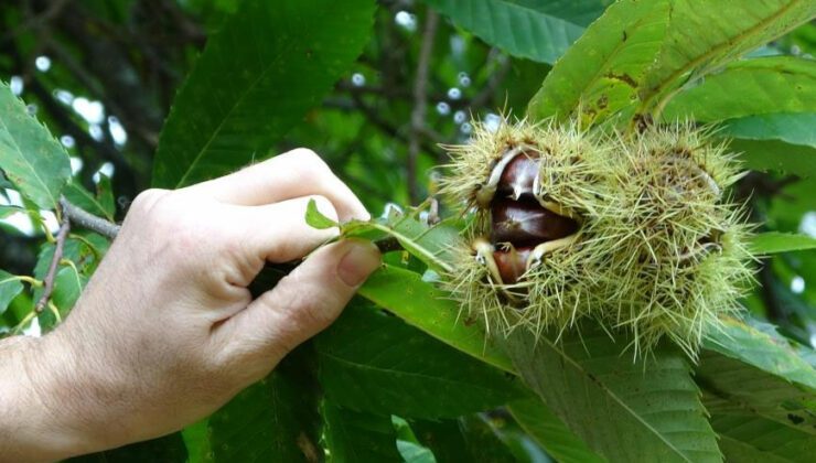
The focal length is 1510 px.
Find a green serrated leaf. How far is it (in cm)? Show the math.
Position in the image: (404, 370)
Edges: (315, 346), (527, 392)
Size in pixels = √((527 - 315)² + (392 - 346)²) = 217 px
Real size ≈ 8.5 cm
Depth = focal length × real size / size in pixels = 1510 × 8.5 / 217 = 59.1 cm
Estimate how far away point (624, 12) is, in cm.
54.3
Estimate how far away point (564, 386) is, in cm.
52.8
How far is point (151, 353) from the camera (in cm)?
54.1
